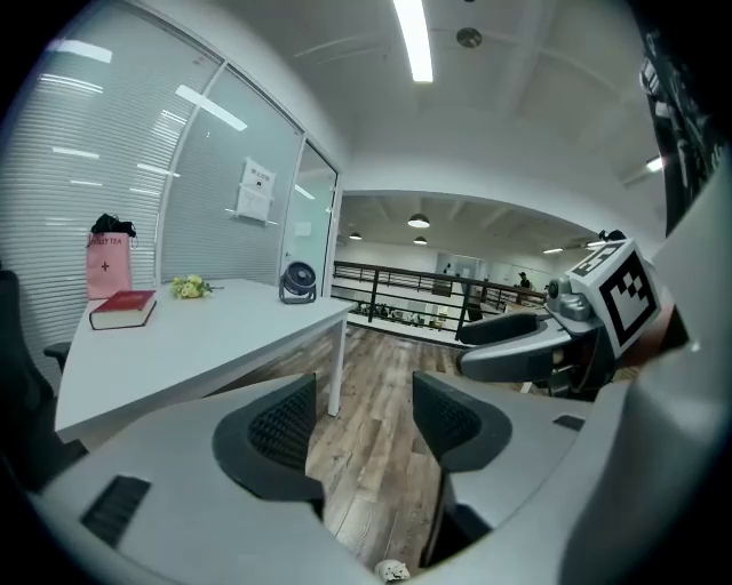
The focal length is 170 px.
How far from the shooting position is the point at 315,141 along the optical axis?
1625mm

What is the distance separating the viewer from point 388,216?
3.866m

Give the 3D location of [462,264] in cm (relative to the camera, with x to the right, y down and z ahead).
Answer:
(213.9, -60.4, 348.3)

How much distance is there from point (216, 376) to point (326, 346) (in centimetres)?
179.0

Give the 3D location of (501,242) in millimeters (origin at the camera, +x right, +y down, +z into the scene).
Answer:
(2981, -1079, 3137)

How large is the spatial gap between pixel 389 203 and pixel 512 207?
260.8 cm

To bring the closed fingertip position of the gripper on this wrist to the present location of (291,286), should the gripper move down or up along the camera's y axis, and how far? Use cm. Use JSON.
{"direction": "up", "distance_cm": 7.9}

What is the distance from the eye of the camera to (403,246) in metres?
3.832

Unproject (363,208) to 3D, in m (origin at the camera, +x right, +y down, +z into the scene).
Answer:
(-0.054, -2.050, 3.987)

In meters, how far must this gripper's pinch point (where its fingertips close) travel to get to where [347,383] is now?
1.452

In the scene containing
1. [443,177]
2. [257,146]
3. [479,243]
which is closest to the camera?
[257,146]

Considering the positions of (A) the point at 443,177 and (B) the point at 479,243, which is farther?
(B) the point at 479,243

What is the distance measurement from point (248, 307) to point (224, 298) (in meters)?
0.188

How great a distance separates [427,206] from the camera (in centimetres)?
355.7

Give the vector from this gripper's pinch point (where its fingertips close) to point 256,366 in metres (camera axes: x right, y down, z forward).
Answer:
(-0.273, 0.129, 0.253)

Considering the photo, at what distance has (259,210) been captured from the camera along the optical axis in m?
1.269

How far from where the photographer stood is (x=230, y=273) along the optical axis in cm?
115.1

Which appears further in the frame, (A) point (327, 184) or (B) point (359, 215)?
(B) point (359, 215)

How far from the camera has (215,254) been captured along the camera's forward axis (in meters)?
1.001

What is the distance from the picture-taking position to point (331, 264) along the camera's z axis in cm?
266.8

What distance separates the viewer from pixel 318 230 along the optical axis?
7.601ft

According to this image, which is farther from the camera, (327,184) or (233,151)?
(327,184)

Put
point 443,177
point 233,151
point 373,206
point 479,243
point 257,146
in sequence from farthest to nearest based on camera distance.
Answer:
point 373,206, point 479,243, point 443,177, point 257,146, point 233,151

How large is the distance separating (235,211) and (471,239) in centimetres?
407.8

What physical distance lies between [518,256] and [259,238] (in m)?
4.627

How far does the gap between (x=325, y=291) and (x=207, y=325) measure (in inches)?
91.90

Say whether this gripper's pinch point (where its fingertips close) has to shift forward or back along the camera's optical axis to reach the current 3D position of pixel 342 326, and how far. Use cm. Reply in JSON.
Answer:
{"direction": "forward", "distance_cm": 77.3}
